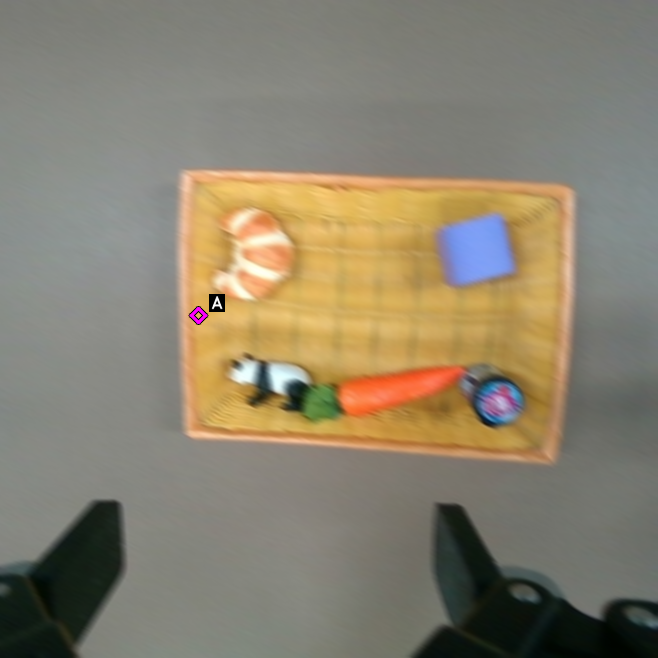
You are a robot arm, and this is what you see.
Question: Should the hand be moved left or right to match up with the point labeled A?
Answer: Pretty sure it's left.

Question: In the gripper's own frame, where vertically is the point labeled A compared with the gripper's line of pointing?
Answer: A correction of 46 mm up.

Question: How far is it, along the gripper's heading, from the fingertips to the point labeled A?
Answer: About 420 mm along the axis.

